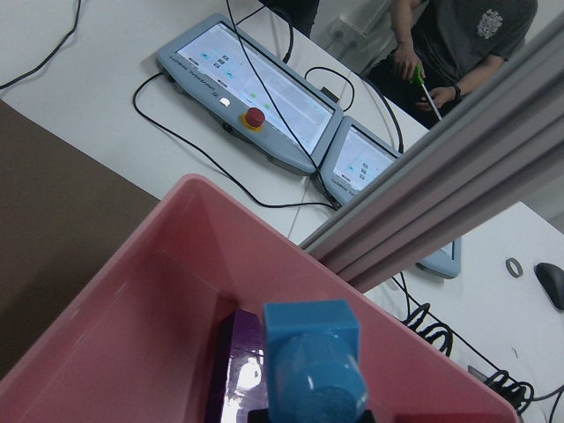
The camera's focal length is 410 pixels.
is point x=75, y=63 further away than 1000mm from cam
no
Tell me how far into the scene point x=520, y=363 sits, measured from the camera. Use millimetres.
Around 717mm.
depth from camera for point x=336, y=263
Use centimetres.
I'd estimate 32.9cm.
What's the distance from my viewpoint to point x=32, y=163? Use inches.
Point x=32, y=163 sits about 13.4in away.
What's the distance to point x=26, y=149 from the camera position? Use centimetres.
Approximately 34.6cm.
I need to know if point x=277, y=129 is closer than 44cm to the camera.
no
